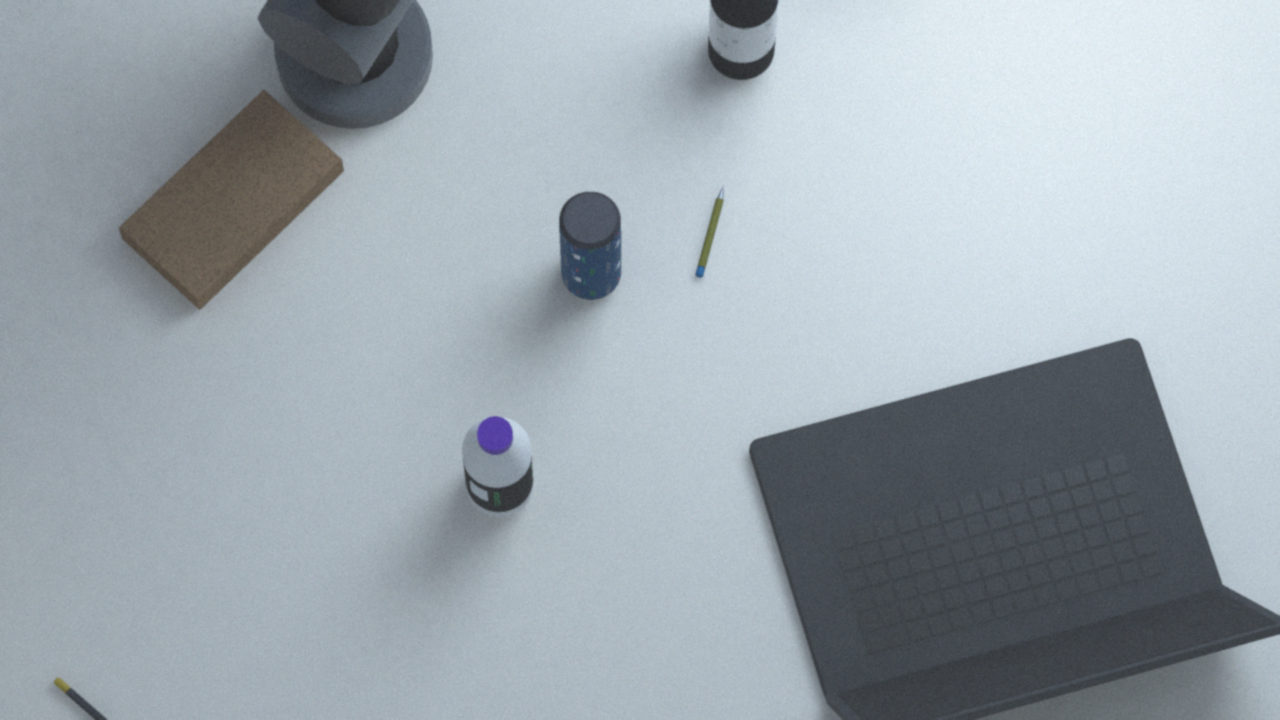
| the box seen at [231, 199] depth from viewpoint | 3.81 m. |
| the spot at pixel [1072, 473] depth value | 3.75 m. |
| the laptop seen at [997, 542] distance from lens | 3.73 m. |
